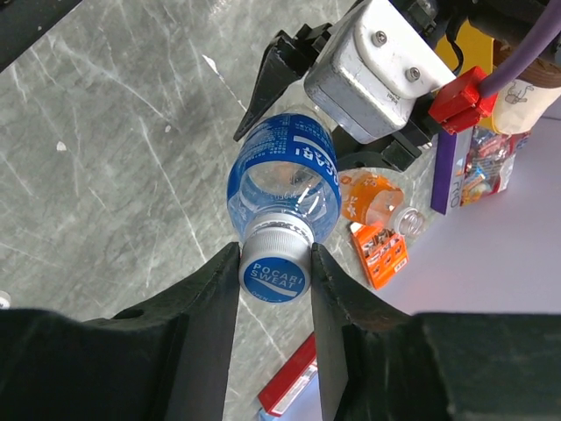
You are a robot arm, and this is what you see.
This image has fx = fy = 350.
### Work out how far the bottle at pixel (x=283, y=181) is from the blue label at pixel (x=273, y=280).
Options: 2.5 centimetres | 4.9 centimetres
4.9 centimetres

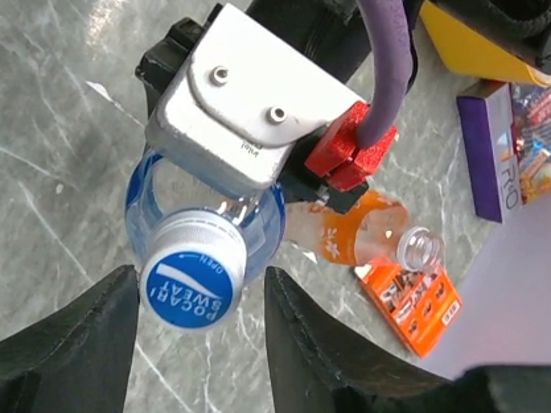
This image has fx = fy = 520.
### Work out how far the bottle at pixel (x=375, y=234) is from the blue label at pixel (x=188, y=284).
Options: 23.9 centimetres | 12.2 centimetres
23.9 centimetres

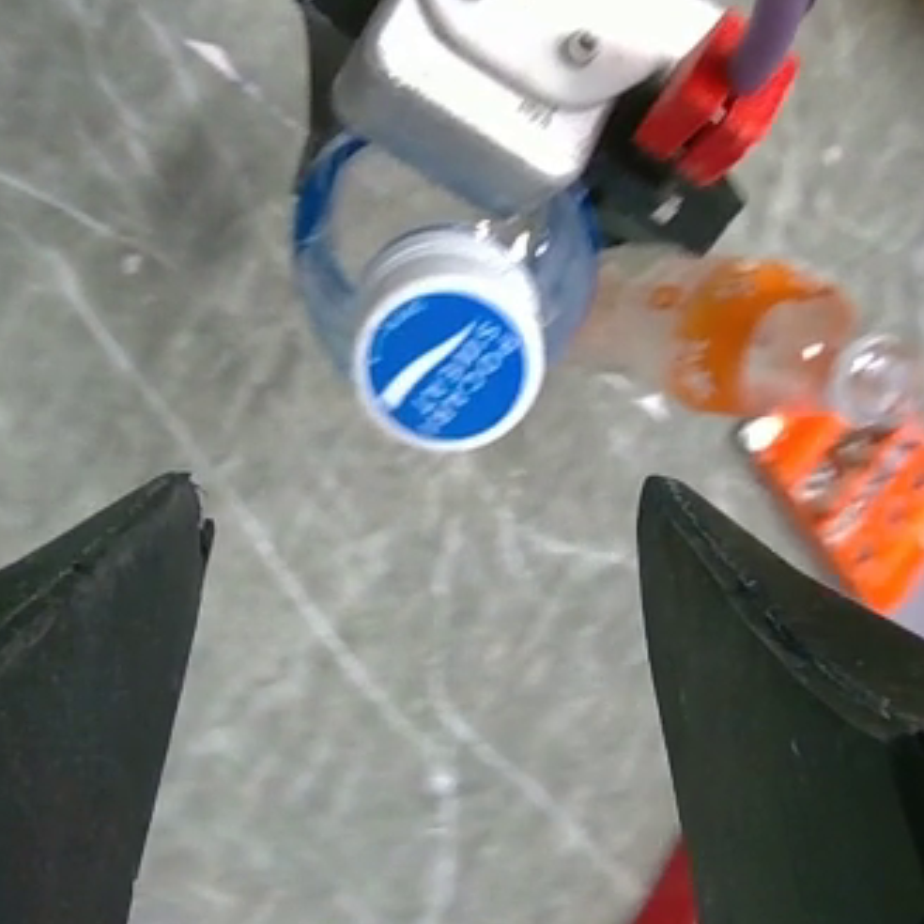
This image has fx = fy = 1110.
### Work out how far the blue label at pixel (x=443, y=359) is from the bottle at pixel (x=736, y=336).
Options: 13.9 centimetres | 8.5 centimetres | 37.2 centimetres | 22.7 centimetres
22.7 centimetres

